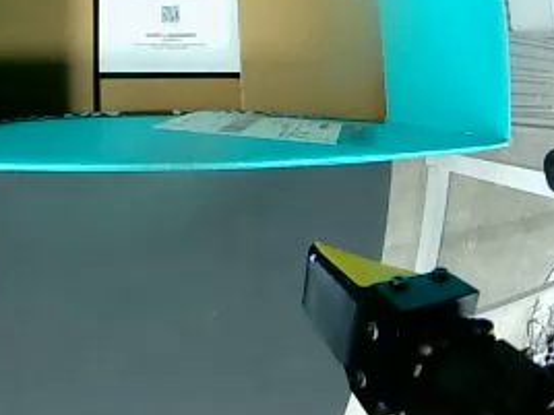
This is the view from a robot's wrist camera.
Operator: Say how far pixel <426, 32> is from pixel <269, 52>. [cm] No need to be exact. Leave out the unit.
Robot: 13
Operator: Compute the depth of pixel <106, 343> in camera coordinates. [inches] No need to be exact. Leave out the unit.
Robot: 15
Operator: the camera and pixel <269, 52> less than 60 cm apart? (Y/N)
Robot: Y
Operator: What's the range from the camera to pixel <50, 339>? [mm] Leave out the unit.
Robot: 354
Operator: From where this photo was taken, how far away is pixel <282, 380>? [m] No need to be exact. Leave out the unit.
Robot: 0.44
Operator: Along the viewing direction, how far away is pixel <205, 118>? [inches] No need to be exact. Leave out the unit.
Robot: 12
